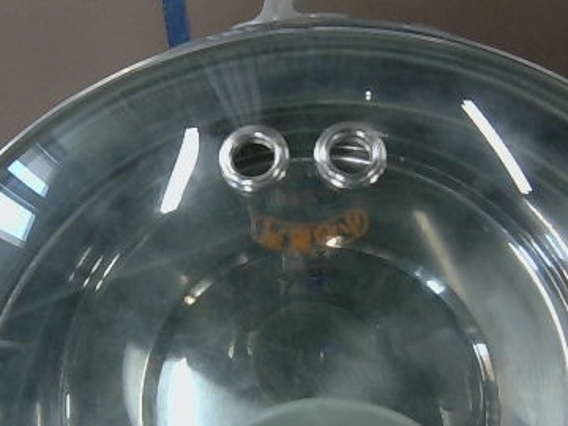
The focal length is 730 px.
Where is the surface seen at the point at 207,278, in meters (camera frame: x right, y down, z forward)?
(-0.025, 0.022, 0.241)

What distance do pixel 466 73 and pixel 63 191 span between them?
11.2 cm

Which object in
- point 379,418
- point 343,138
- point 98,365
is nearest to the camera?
point 379,418

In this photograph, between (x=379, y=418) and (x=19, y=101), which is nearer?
(x=379, y=418)

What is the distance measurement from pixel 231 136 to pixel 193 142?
11 millimetres

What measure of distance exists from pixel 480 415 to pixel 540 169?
0.086 m

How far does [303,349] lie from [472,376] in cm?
5.7

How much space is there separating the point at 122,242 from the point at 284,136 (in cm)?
5.9

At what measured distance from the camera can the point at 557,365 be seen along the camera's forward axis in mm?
229

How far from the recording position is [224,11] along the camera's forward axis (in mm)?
316

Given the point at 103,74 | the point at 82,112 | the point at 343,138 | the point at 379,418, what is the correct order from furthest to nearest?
the point at 103,74 > the point at 343,138 > the point at 82,112 > the point at 379,418

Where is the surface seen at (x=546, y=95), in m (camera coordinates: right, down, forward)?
(0.067, -0.030, 0.190)

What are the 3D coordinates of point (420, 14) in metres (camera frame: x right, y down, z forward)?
(0.057, -0.083, 0.315)

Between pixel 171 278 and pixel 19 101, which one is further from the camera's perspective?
pixel 19 101

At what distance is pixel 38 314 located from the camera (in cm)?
21.3

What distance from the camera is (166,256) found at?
23.2 centimetres

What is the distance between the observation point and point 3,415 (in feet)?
0.687

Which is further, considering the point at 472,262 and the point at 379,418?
the point at 472,262

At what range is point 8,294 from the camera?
20.3 centimetres

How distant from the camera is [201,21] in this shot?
0.316m

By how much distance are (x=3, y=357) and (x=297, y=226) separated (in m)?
0.097

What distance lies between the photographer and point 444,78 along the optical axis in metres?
0.195

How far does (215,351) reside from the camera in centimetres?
24.2
